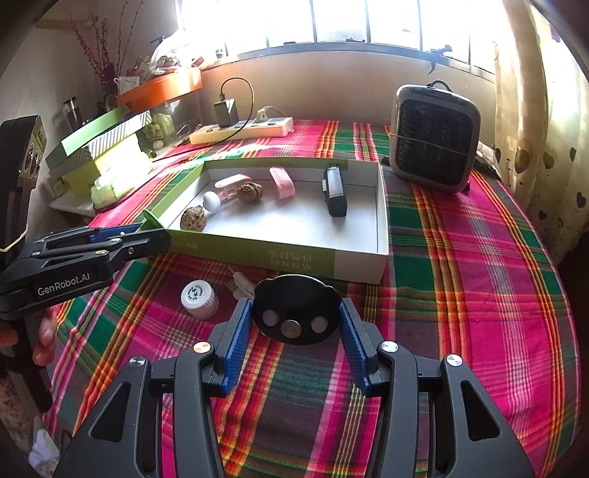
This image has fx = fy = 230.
The distance from the camera to the black round disc at pixel (x=296, y=309) comes out to 11.2 centimetres.
The segment joining the small heater at pixel (x=434, y=135) and the black round disc at pixel (x=296, y=309) has a length of 25.2 centimetres.
The camera is separated from the white cap at pixel (x=198, y=296) by 15.9 centimetres.
Between the small heater at pixel (x=434, y=135) and the box at pixel (x=294, y=257), the nearer to the camera turns out to be the box.
The depth of the plaid cloth at pixel (x=478, y=294) is 14.7 centimetres.
The z-distance from the camera to the surface at (x=421, y=79) is 38.5 centimetres.
